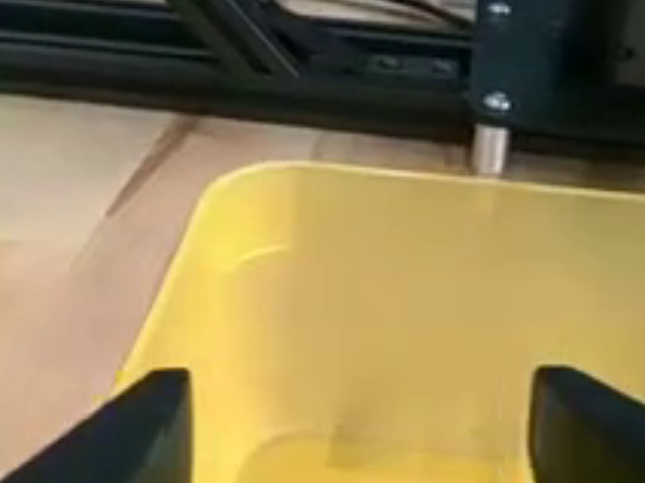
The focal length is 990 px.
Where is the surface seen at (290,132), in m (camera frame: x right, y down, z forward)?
(-0.012, -0.041, 0.368)

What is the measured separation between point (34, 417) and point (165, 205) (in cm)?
10.5

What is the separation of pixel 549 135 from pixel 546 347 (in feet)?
0.48

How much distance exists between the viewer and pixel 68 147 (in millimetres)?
350

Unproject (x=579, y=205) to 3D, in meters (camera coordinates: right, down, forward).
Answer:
(0.051, -0.007, 0.199)

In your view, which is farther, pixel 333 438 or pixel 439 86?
pixel 439 86

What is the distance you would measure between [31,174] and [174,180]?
1.91 inches

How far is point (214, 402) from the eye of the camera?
196 millimetres

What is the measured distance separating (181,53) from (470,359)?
0.707 ft

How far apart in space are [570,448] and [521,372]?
0.405 feet

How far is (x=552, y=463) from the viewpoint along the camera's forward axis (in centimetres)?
9.8

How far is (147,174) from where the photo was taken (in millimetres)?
335

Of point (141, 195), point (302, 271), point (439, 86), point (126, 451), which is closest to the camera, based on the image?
point (126, 451)

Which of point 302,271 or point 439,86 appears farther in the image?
point 439,86

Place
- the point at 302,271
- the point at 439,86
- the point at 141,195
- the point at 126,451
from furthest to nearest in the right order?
the point at 439,86 → the point at 141,195 → the point at 302,271 → the point at 126,451

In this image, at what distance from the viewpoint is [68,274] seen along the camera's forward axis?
283mm

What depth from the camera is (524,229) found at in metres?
0.20

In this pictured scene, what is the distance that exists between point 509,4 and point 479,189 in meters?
0.26

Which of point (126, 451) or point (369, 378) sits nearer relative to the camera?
point (126, 451)

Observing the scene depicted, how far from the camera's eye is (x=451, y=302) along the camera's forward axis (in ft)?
0.69

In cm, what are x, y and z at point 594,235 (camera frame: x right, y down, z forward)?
(5.5, -0.1, 20.1)

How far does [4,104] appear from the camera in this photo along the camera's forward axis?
37.7 cm

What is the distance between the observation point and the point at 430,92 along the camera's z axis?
0.36 metres
